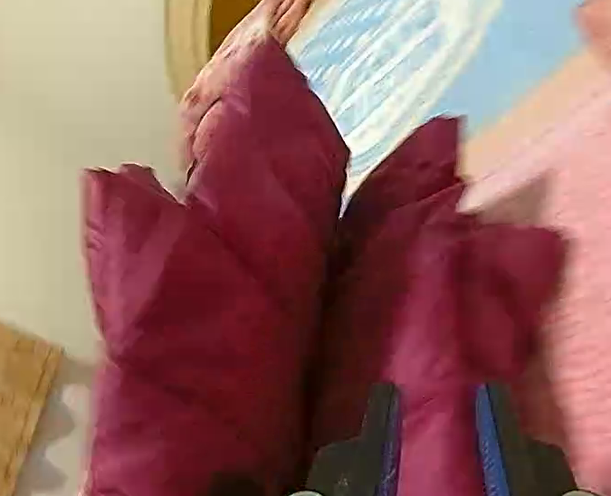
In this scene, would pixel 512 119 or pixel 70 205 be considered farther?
pixel 70 205

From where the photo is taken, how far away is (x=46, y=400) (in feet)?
5.541

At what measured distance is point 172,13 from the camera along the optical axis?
1.792 metres

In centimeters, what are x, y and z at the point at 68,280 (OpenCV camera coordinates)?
(-89.9, 11.5, 195.1)

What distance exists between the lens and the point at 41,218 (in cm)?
199.7

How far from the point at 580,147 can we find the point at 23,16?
7.454 feet

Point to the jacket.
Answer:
(226, 283)

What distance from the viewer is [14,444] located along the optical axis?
5.024ft

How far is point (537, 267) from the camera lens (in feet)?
0.621

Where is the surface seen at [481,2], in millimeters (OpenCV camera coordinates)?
(139, -209, 418)

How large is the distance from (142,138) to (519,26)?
202.6 centimetres

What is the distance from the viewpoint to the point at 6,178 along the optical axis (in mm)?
1973

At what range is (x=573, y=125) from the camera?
0.234m

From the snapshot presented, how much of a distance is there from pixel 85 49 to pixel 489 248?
2.133 m

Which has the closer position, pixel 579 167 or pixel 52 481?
pixel 579 167

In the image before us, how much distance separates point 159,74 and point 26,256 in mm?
829

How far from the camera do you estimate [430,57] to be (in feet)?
1.466

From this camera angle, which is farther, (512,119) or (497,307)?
(512,119)
